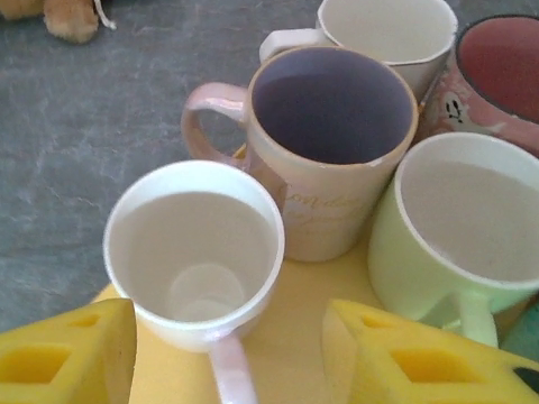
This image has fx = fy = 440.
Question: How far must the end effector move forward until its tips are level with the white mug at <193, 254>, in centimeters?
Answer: 15.5 centimeters along the approach axis.

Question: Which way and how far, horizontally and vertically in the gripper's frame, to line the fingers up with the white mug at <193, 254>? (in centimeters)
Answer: To center the white mug at <193, 254> on the tool axis, the gripper moves 2.3 centimeters to the left and 10.7 centimeters down.

